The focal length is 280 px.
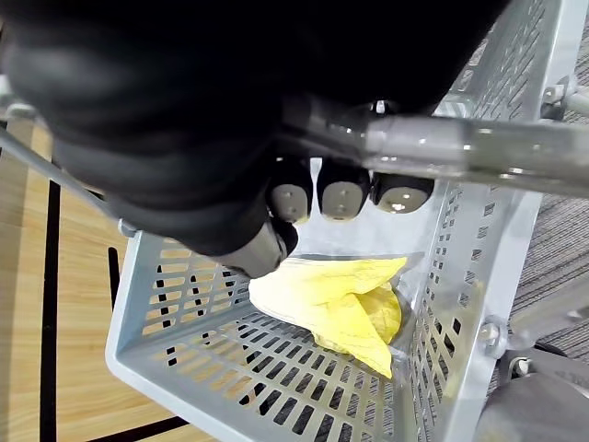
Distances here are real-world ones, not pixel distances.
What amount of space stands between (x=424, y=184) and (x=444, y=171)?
0.060 ft

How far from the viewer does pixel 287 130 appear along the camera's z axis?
0.064 m

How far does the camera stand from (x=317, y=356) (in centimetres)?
29.1

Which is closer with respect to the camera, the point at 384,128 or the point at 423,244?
the point at 384,128

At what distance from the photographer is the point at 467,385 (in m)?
0.125

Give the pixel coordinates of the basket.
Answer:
[212, 354]

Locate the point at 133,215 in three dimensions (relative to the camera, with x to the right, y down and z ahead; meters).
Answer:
(-0.037, -0.004, 0.066)

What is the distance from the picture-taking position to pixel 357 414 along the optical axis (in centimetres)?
23.9

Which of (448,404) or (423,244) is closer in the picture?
(448,404)

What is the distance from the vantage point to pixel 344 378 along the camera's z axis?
0.898ft

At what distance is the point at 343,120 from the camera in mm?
64

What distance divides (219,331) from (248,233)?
0.261 metres

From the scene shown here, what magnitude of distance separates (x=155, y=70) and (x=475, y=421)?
0.178m

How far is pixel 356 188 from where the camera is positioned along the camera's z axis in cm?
8.8

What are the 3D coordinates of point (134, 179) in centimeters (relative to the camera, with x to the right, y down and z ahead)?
(-3.0, -1.0, 5.5)

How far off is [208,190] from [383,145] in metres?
0.041

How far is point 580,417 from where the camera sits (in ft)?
0.468

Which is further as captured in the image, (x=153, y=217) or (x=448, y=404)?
(x=448, y=404)
